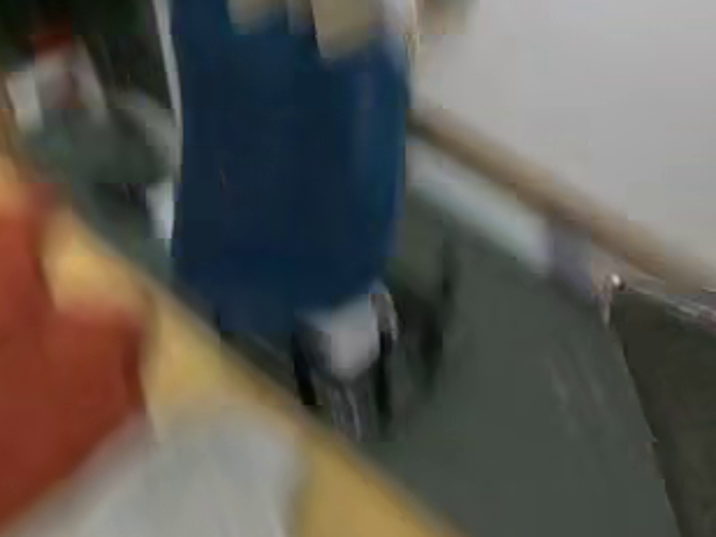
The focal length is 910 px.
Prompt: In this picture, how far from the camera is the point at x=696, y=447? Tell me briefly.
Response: The camera is 9.3 cm from the point at x=696, y=447.

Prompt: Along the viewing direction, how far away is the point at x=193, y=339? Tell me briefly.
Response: That's 41.9 cm.

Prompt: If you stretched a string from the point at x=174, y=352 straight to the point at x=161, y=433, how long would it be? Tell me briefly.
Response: Estimated: 4.4 cm.

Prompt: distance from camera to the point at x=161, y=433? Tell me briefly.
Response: Close to 38.1 cm.

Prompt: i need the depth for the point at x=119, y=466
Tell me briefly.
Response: 36.9 cm, roughly.

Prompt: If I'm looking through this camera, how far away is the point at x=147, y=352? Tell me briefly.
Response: Its depth is about 40.9 cm.

